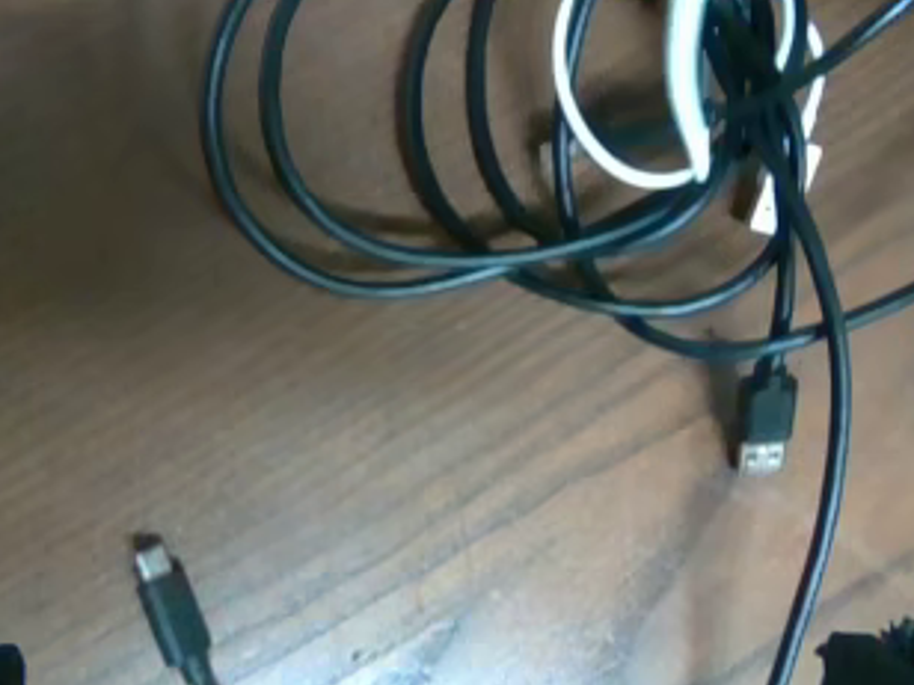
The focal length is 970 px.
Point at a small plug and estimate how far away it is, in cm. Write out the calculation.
Location: (770, 389)
Edge pixels: (759, 476), (771, 367)
Size in pixels = √((771 − 759)² + (476 − 367)²) = 110 px
Real size ≈ 3.0 cm
Depth = focal length × real size ÷ size in pixels = 970 × 3.0 ÷ 110 = 26.5 cm
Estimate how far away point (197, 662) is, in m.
0.225
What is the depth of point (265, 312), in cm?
24.2
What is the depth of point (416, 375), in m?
0.248
